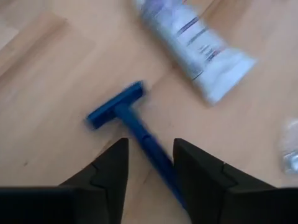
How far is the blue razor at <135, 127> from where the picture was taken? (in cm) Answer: 11.6 centimetres.
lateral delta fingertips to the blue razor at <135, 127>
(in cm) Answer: Left: 0.9 centimetres.
